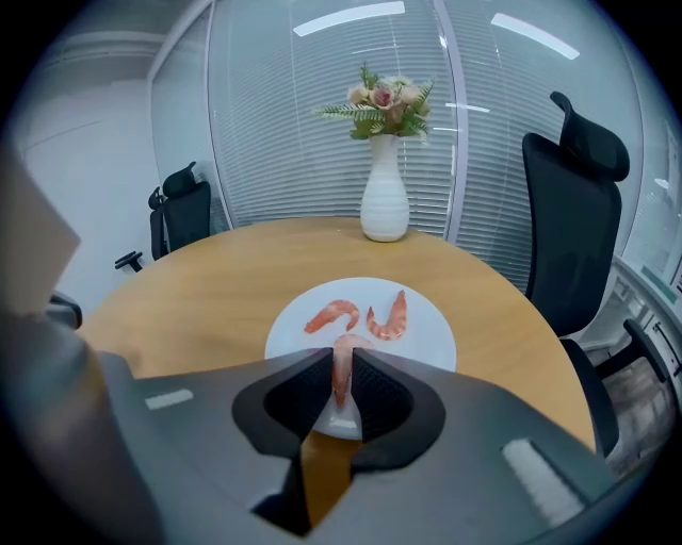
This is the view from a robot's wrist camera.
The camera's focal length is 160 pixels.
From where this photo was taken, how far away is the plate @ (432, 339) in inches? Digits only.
4.5
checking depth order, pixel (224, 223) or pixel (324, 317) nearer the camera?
pixel (324, 317)
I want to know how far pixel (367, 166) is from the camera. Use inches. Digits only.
18.3
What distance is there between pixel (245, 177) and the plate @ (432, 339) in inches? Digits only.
35.5
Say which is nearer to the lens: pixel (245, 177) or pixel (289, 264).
pixel (289, 264)
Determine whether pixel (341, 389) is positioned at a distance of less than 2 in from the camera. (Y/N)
N
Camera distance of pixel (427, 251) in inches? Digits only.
10.7
